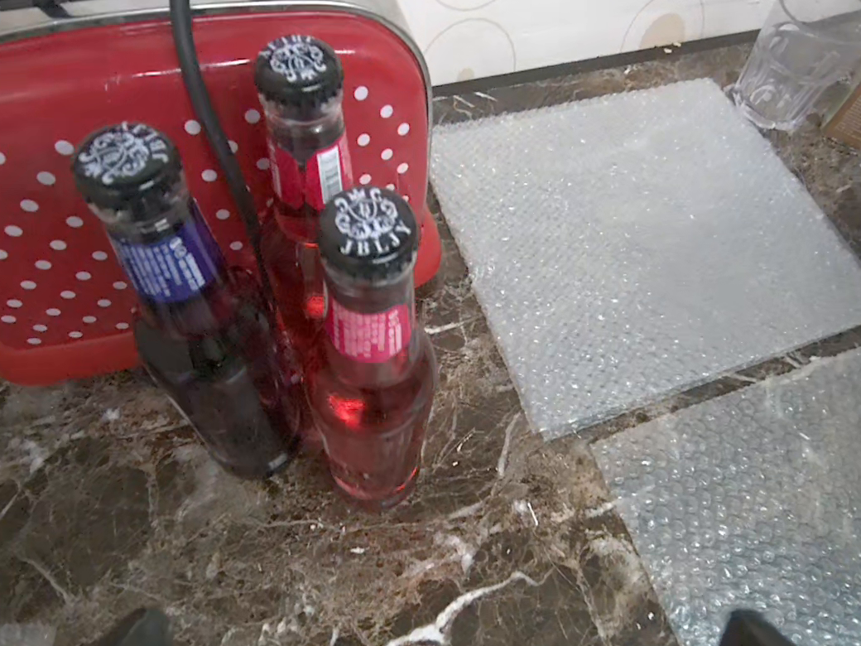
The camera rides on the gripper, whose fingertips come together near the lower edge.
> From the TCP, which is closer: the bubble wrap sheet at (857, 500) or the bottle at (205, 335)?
the bottle
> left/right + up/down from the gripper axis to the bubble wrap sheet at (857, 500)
right by 26.2 cm and down by 16.5 cm
